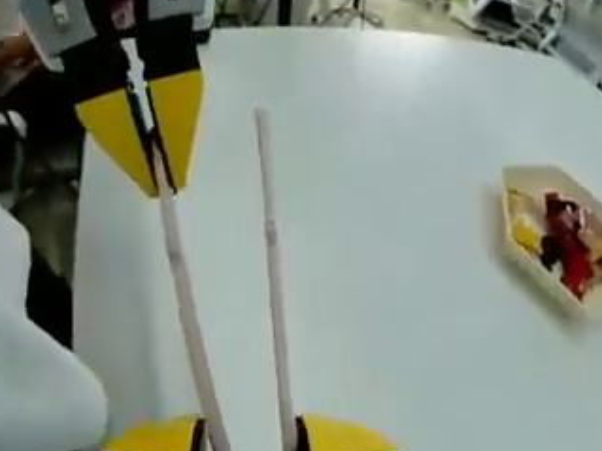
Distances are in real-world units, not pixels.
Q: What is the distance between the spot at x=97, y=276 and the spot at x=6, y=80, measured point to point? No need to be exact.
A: 31 inches
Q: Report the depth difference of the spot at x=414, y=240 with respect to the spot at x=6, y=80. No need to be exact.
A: -14 inches
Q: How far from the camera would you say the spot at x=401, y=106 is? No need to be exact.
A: 21 inches
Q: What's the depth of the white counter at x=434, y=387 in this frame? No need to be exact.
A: 10 inches
